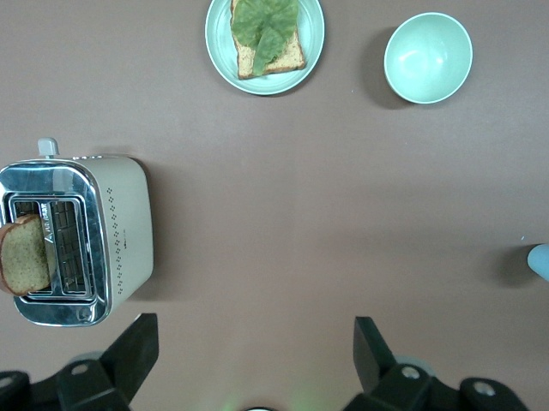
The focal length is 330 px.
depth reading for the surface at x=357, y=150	60.0 centimetres.
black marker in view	No.
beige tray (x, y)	Not visible.
